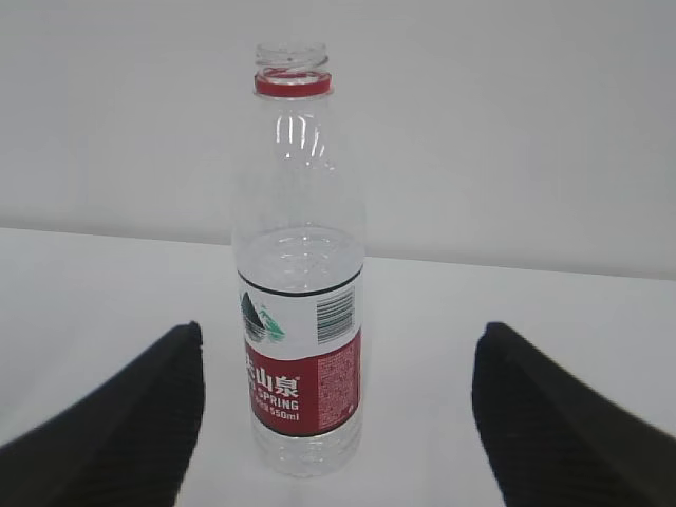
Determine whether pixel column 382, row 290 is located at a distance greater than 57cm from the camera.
no
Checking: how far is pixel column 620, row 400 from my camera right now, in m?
Close to 0.336m.
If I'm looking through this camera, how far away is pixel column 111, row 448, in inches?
About 2.9in from the camera.
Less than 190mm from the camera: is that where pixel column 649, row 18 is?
no
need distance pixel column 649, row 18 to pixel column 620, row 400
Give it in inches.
Looks like 10.9in.
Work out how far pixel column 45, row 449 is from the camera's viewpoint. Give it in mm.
Estimated at 71mm.
